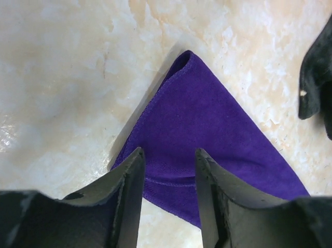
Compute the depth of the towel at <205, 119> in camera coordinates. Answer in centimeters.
24.9 centimeters
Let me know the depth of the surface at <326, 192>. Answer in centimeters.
47.9 centimeters
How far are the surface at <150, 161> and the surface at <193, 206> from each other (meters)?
0.091 meters
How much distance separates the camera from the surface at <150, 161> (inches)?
8.6 inches
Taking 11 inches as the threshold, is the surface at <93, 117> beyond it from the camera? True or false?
false
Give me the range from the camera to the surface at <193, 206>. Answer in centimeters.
26.5 centimeters
